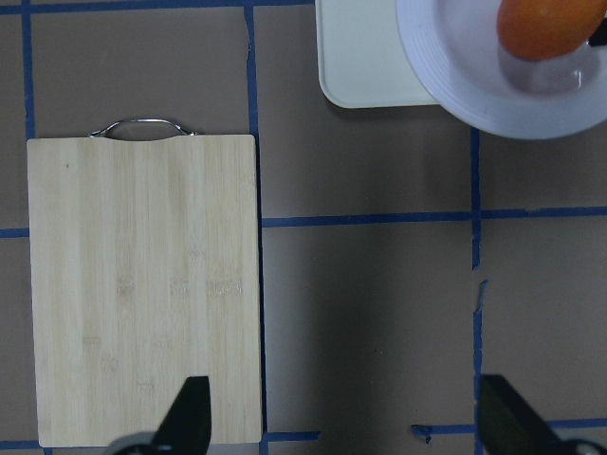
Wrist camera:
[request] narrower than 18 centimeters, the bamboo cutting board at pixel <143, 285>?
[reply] no
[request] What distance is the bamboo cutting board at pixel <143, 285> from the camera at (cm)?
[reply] 47.4 centimeters
